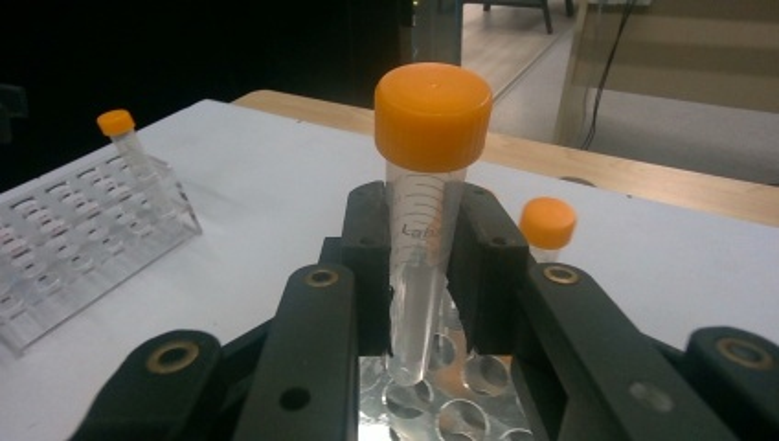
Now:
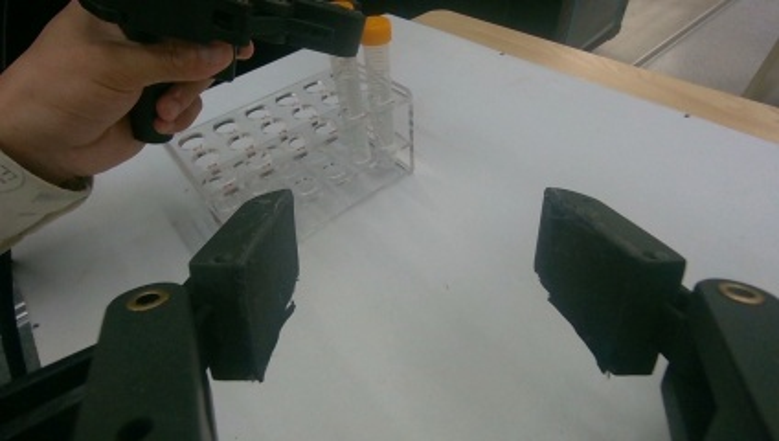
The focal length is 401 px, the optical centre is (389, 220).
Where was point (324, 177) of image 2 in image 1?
[98, 250]
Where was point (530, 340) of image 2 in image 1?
hidden
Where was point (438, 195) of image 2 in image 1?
[221, 248]
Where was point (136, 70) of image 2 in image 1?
out of view
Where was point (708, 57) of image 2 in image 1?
[533, 100]
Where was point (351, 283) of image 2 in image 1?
[127, 339]
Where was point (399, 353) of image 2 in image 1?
hidden
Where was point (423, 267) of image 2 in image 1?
[196, 310]
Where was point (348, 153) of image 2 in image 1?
[120, 225]
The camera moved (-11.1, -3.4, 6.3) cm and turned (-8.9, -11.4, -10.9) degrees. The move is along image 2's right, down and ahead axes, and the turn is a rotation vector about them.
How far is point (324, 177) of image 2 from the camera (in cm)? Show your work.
Same point in image 1: (98, 250)
Lens distortion: small
With the camera's turn undone = (98, 250) rotated by (8.9, 11.4, 10.9) degrees = (208, 145)
Disparity in x = 208 - 324 = -116 px
Pixels from centre = 208 - 389 = -181 px
Depth = (focal length * move right - pixels from centre * move ahead) / disparity = (401 * (-11.1) - (-181) * 6.3) / (-116) = (-4451.1 - (-1140.3)) / (-116) = -3310.8 / (-116) = 28.5 cm
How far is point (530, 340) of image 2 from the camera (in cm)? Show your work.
Same point in image 1: hidden, so can't triangulate
Depth ~ 22.4 cm
